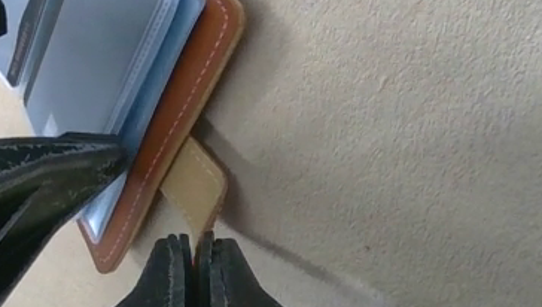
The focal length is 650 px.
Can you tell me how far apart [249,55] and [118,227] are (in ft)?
0.230

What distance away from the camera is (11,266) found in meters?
0.163

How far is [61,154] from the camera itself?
0.156 meters

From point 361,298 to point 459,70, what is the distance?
0.058 m

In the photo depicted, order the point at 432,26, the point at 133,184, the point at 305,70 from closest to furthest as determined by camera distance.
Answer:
1. the point at 432,26
2. the point at 305,70
3. the point at 133,184

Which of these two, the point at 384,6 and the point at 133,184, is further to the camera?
the point at 133,184

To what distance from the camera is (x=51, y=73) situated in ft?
0.691

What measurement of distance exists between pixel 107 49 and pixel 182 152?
1.48 inches

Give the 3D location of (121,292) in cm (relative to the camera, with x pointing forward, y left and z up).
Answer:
(22.3, 5.2, -4.8)

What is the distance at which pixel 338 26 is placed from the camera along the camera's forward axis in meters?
0.150

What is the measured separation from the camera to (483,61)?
12.9 centimetres

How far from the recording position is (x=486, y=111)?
13.0cm

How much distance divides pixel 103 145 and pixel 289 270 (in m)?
0.059

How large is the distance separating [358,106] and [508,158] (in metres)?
0.035

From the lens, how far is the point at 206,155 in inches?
6.98

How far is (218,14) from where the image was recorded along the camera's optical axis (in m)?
0.160

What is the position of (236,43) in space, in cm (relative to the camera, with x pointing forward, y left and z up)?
(17.2, 1.0, 2.9)

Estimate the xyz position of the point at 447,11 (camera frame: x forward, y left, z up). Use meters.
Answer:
(0.133, -0.035, 0.029)

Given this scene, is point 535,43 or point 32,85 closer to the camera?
point 535,43

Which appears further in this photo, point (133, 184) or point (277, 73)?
point (133, 184)

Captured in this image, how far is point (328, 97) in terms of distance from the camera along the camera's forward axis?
15.5 centimetres

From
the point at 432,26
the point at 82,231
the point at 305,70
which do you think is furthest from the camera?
the point at 82,231

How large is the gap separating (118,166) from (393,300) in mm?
83
